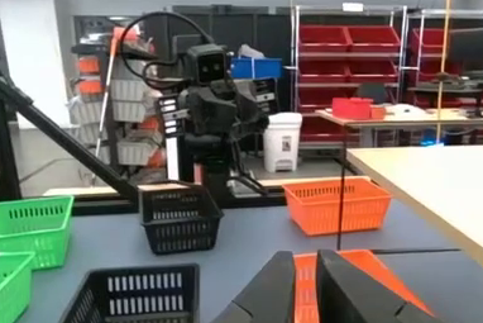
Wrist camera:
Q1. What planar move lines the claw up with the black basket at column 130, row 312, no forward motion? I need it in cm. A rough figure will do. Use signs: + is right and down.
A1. -14, 19

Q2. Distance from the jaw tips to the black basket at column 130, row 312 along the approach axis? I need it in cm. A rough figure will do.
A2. 23

